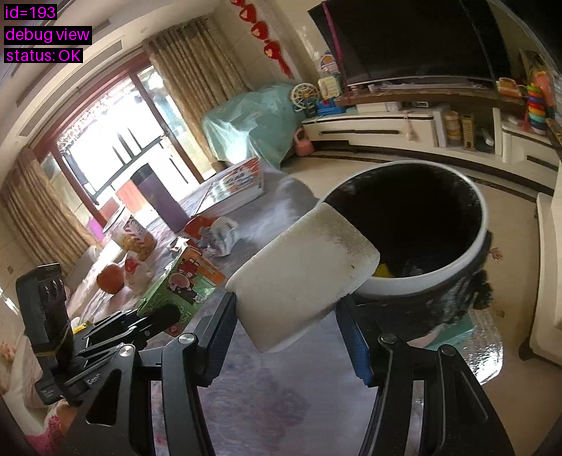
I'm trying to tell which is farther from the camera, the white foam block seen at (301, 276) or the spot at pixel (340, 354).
The spot at pixel (340, 354).
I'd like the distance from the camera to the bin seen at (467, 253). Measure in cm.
I'd estimate 11.7 cm.
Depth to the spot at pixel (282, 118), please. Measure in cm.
Roughly 154.6 cm.
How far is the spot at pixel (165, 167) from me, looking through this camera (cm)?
The depth is 295.1 cm.
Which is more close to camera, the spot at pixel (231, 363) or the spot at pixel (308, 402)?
That would be the spot at pixel (308, 402).
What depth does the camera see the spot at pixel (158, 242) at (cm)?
Around 50.3 cm.
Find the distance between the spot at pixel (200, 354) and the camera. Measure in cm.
Maybe 7.0 cm.
